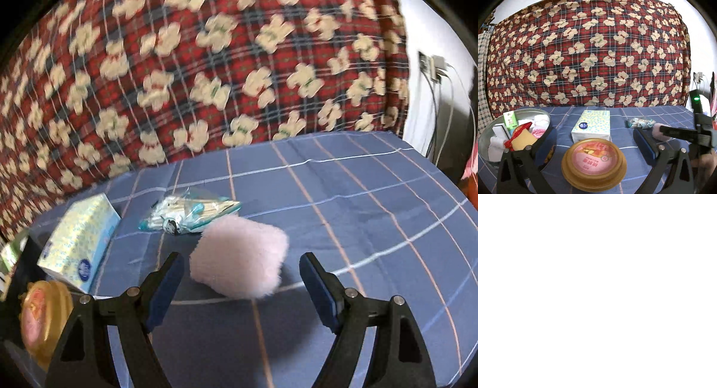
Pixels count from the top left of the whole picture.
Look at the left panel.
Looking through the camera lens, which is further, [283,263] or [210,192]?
[210,192]

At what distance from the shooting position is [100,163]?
12.31 inches

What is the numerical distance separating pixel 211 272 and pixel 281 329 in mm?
70

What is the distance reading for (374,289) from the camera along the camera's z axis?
0.116m

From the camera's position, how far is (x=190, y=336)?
11.4cm

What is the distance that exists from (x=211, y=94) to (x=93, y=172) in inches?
12.50

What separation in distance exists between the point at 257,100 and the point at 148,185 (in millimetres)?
259

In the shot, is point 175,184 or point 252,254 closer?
point 252,254

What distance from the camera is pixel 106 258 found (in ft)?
0.605

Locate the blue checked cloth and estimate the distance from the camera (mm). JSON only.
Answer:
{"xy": [359, 209], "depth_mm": 187}

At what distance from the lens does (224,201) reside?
193mm

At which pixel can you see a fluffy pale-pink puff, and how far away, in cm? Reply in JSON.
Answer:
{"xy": [239, 257], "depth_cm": 13.0}

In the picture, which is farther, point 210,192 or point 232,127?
point 232,127

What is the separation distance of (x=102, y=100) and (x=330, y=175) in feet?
1.372

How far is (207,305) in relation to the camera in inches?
5.28

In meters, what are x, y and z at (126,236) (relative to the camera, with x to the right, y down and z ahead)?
(-0.155, 0.041, 0.210)

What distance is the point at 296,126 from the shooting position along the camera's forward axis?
35.3 cm

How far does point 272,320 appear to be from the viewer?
118mm

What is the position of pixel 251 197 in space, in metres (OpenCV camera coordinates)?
(0.013, -0.011, 0.235)
